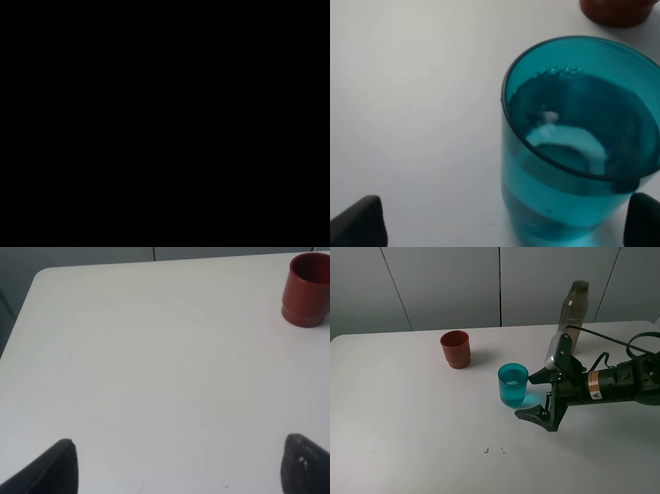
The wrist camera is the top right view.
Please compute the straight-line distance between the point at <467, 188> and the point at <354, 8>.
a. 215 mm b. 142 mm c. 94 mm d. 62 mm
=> a
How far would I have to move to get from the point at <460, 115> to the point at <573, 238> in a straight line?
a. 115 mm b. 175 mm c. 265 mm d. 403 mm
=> a
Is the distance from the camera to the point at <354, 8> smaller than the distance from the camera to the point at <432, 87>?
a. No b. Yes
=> a
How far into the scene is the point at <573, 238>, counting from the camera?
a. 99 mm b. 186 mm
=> b
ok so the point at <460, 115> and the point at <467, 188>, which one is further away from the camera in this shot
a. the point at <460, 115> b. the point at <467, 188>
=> a
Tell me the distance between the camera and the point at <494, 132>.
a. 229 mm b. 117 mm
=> a
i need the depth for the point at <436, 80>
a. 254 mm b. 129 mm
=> a
